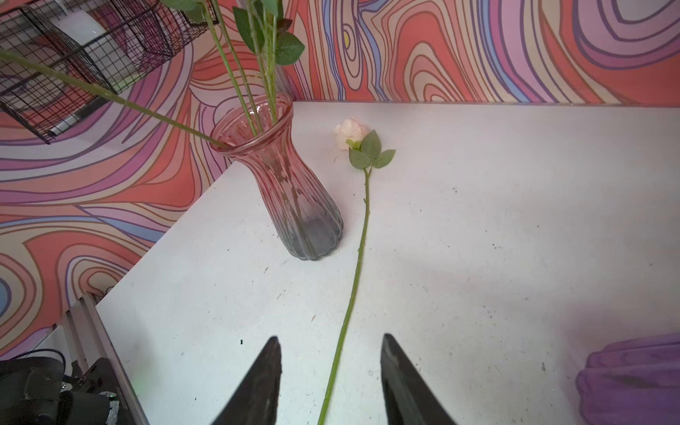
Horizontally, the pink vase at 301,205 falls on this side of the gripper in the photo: left
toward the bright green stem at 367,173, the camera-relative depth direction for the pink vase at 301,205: farther
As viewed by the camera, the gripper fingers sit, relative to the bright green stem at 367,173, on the left.
